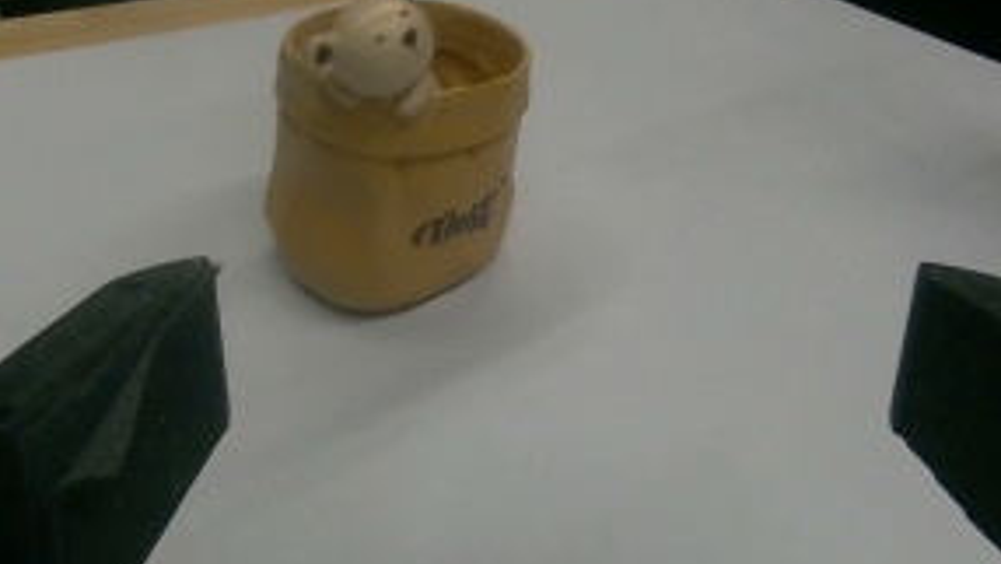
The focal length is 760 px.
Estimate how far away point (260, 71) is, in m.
0.372
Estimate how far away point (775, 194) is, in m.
0.335
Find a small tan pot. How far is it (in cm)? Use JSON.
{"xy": [390, 187], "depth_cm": 21.7}
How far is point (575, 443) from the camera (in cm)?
21.7
